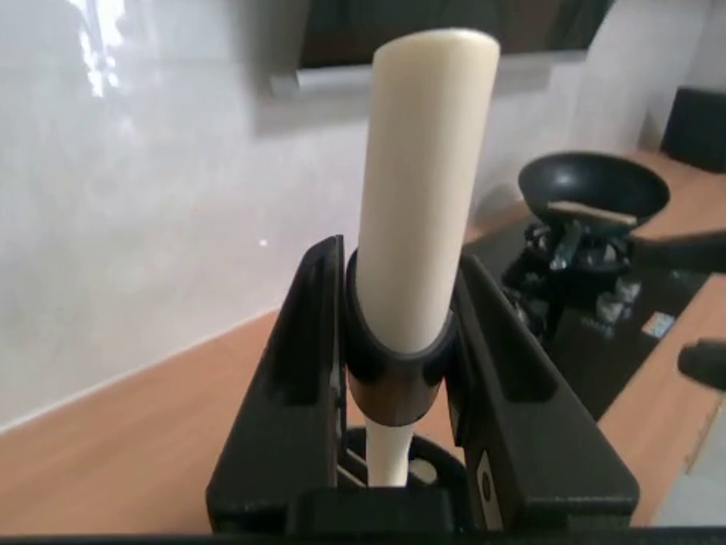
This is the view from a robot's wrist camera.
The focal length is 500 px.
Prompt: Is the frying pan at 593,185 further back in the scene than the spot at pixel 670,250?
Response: yep

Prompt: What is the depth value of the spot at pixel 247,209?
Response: approximately 72.2 cm

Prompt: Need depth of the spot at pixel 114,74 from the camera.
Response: approximately 52.8 cm

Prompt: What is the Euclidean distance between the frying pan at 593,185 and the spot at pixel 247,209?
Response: approximately 73.9 cm

